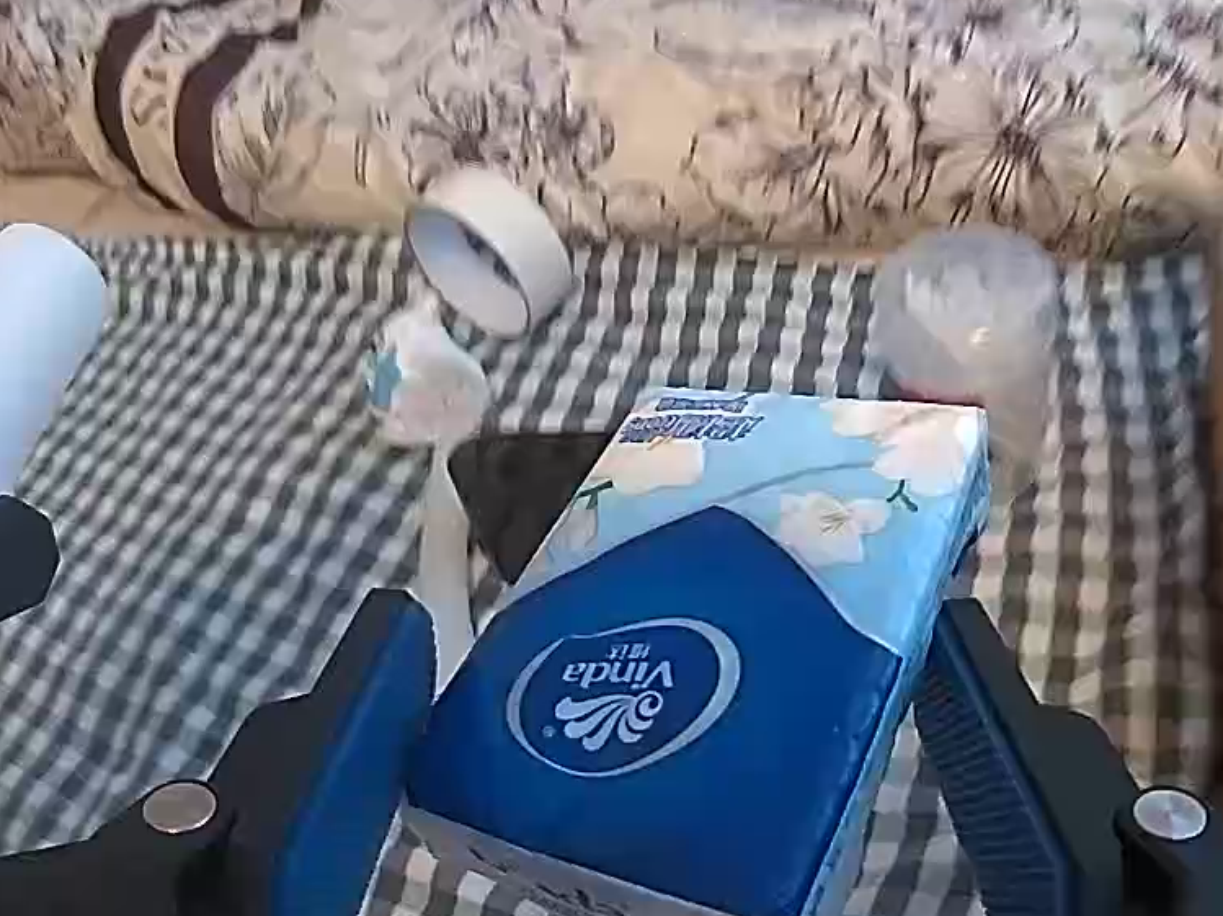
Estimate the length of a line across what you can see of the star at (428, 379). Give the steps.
Actual size ~ 4.8 cm
Edge pixels: (379, 424), (464, 347)
Apparent size = sqrt((464 - 379)**2 + (424 - 347)**2) = 115 px
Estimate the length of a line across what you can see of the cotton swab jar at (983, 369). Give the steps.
Actual size ~ 6.0 cm
Edge pixels: (878, 364), (1054, 373)
Apparent size = sqrt((1054 - 878)**2 + (373 - 364)**2) = 176 px
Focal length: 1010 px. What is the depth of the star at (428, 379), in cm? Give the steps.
Depth = focal length * actual size / apparent size = 1010 * 4.8 / 115 = 42.2 cm
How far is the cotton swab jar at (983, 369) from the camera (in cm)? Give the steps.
Depth = focal length * actual size / apparent size = 1010 * 6.0 / 176 = 34.4 cm
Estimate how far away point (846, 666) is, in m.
0.096
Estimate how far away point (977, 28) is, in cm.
45.5
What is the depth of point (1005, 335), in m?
0.312
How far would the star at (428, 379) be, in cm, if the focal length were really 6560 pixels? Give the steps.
Depth = focal length * actual size / apparent size = 6560 * 4.8 / 115 = 273.8 cm
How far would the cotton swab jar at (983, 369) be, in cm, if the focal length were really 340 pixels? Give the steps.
Depth = focal length * actual size / apparent size = 340 * 6.0 / 176 = 11.6 cm
